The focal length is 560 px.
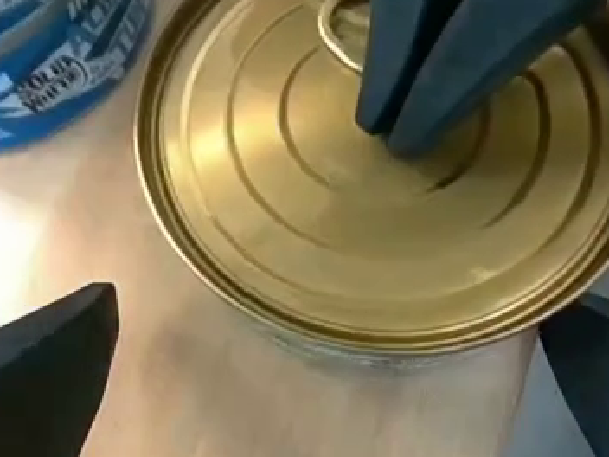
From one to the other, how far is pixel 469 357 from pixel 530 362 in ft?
0.038

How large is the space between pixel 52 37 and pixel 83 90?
1.8 centimetres

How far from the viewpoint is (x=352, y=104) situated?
0.312 ft

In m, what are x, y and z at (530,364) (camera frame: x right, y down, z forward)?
(0.043, 0.026, 0.110)

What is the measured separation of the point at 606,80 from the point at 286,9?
5.7 centimetres

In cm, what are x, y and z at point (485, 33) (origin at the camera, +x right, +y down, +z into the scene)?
(2.2, -2.4, 6.9)

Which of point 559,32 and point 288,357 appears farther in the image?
point 288,357

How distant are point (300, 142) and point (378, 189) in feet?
0.050

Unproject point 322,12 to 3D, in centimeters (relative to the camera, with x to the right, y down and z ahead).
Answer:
(0.3, -3.8, 9.9)

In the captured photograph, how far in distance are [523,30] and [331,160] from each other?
3.6 centimetres

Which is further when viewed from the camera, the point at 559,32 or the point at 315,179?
the point at 315,179

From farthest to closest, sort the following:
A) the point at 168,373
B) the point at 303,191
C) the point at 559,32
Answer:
the point at 168,373 > the point at 303,191 > the point at 559,32

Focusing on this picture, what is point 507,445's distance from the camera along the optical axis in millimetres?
106

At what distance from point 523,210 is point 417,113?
2.3 centimetres

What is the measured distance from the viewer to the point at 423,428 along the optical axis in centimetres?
10.7

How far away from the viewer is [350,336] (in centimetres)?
8.3

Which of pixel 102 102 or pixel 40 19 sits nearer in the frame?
pixel 40 19

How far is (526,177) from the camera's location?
90mm

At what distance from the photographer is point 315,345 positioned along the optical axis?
3.31 inches

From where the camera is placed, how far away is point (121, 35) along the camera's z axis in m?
0.129

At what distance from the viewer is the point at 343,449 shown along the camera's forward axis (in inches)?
4.18

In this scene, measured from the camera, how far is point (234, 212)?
0.298 feet

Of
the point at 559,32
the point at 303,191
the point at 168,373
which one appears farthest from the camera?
the point at 168,373
